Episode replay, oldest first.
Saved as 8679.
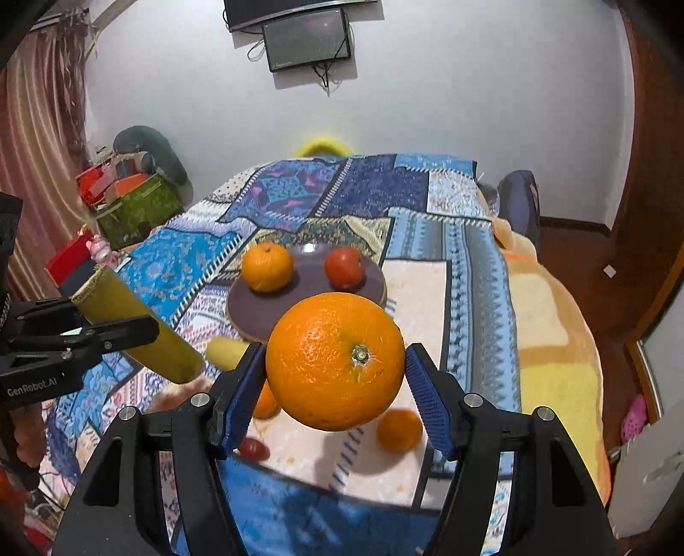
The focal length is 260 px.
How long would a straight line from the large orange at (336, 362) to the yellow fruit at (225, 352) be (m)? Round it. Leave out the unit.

0.19

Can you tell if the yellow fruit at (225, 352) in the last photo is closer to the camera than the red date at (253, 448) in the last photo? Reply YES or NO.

NO

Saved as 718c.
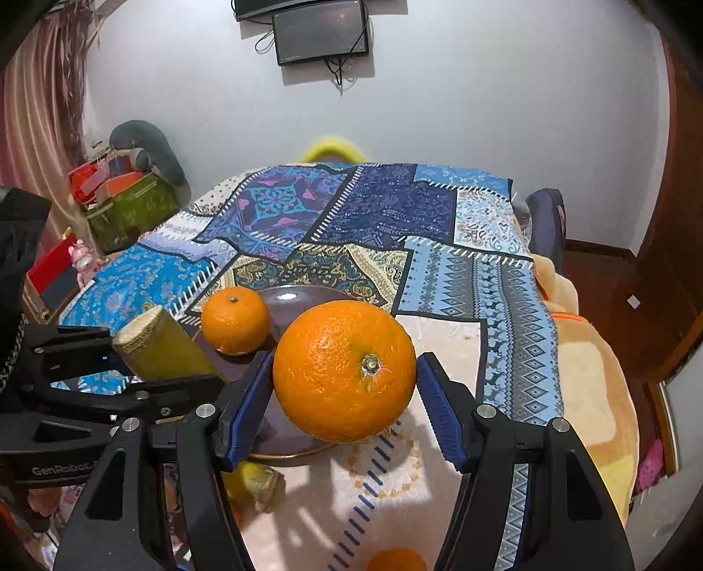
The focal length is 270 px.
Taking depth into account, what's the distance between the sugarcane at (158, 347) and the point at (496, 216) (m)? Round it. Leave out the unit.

0.44

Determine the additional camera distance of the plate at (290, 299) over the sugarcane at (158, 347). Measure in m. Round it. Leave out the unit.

0.18

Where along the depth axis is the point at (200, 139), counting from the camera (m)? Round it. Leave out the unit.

1.17

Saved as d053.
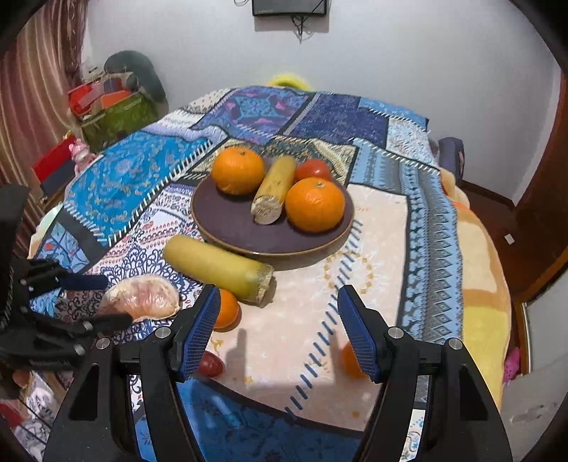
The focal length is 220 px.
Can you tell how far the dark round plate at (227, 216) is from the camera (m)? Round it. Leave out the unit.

0.25

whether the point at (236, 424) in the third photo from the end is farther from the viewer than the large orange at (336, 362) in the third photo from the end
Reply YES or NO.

NO

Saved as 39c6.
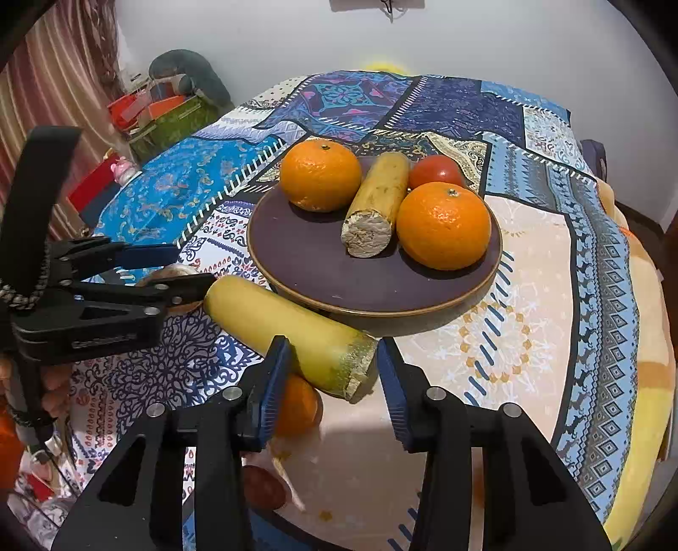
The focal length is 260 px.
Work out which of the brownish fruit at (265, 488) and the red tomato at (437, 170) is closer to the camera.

brownish fruit

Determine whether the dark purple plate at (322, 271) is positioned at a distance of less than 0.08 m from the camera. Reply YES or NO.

NO

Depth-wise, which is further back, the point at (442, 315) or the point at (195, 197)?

point at (195, 197)

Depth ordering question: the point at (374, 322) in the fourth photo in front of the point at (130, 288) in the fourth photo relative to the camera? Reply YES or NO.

NO

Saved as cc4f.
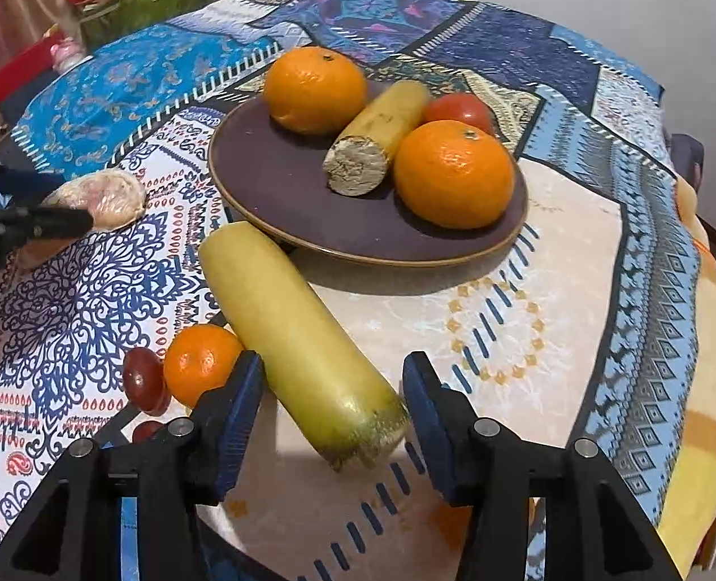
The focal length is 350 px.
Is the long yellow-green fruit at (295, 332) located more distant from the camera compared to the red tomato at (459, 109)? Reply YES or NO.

NO

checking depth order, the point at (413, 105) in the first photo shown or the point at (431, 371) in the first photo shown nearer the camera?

point at (431, 371) in the first photo shown

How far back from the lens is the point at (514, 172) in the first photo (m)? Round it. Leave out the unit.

1.07

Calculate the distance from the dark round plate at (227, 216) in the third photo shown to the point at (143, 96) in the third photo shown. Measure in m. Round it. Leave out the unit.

1.57

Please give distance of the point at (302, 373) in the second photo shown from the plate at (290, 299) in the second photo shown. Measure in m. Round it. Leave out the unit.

0.20

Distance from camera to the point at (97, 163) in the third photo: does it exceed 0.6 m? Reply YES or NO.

NO

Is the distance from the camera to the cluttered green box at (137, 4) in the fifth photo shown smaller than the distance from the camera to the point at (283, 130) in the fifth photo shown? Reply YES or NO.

NO

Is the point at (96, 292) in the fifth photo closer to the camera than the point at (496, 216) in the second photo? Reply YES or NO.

YES

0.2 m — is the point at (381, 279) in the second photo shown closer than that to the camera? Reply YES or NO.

NO

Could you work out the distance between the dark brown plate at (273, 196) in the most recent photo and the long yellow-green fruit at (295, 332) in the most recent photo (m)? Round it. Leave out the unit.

0.08

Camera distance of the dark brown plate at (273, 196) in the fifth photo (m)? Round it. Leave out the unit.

0.17

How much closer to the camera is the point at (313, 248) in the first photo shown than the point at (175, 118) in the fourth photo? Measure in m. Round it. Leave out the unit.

0.64

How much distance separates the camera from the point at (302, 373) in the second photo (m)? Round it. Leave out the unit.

0.10

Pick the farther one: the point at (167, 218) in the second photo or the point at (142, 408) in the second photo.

point at (167, 218) in the second photo

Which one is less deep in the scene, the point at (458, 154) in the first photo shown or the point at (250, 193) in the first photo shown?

point at (250, 193) in the first photo shown

